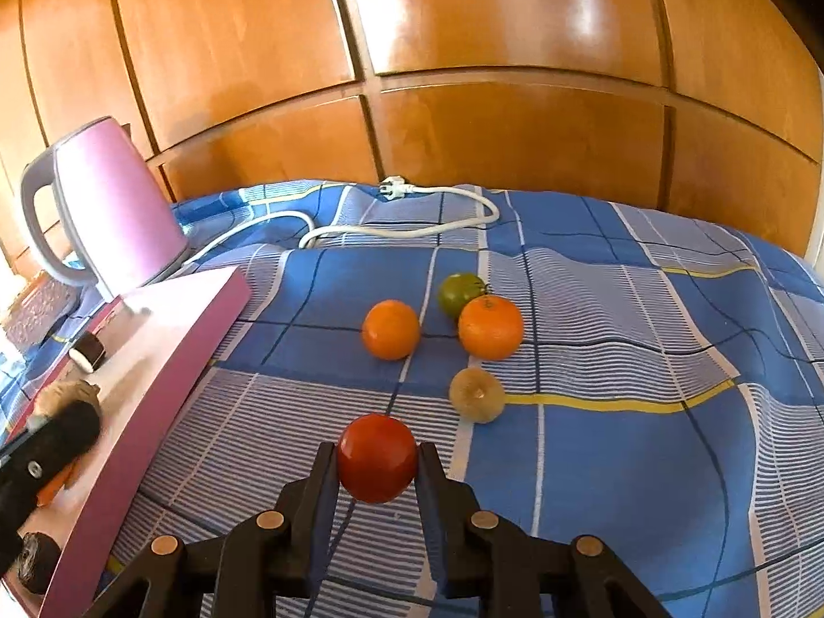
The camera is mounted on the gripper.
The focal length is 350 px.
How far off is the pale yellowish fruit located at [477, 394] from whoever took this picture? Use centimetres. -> 16.2 centimetres
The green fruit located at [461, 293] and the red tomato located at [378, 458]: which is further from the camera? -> the green fruit
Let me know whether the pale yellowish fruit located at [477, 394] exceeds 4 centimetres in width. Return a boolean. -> false
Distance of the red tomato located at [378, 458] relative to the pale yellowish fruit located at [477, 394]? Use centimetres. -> 7.2 centimetres
